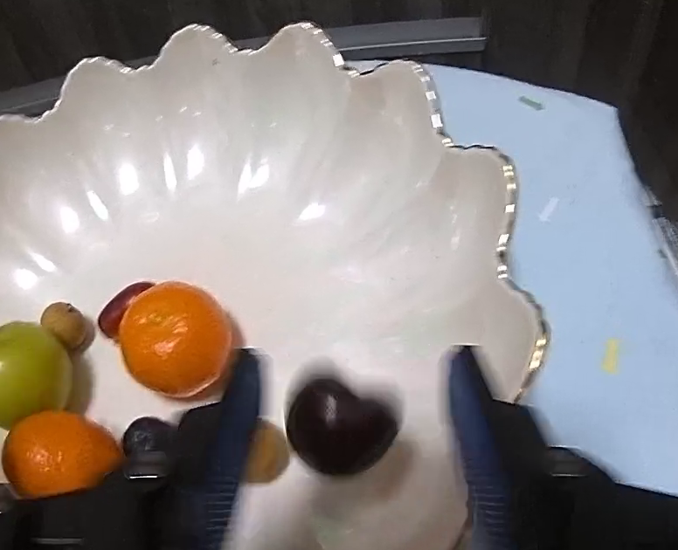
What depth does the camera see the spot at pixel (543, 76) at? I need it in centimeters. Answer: 48 cm
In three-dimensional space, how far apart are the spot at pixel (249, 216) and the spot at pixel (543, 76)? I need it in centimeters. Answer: 37 cm
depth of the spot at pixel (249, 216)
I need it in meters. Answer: 0.26 m
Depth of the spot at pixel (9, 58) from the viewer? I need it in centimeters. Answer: 44 cm
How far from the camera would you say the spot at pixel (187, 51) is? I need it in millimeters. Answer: 256 mm
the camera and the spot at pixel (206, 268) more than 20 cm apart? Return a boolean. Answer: true
